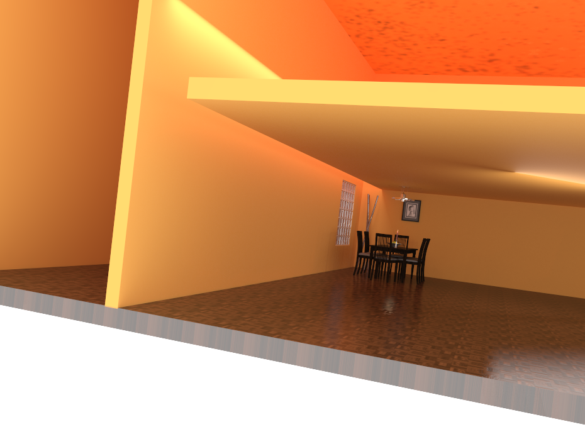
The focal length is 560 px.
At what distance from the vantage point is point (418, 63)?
10.9m

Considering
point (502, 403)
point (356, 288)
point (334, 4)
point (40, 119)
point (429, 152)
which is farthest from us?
point (334, 4)

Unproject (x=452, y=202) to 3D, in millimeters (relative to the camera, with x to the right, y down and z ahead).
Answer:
(3276, -353, 11368)

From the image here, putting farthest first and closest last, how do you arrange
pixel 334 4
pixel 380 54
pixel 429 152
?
pixel 380 54 > pixel 334 4 > pixel 429 152

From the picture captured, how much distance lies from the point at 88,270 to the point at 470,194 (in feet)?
22.7

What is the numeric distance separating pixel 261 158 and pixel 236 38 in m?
1.52

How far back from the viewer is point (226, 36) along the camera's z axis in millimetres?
5725

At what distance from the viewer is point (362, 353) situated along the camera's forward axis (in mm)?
3840

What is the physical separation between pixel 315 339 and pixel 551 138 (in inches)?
93.5

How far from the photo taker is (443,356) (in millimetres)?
4022

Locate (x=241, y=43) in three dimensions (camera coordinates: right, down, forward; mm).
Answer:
(-553, -1904, 6038)

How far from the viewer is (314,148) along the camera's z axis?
21.3 feet

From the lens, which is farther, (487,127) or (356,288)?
(356,288)

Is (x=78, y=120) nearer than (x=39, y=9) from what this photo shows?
No

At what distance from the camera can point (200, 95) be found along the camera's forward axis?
4.33 m

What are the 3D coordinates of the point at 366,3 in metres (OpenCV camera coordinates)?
(1.10, -3.22, 8.31)

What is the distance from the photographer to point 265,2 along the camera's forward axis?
256 inches

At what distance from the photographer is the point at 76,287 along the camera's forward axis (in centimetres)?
528

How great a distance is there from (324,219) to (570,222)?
16.0ft

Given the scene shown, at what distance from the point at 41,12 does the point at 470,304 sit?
20.6ft

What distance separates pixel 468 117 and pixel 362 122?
92 centimetres

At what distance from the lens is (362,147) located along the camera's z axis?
19.5ft
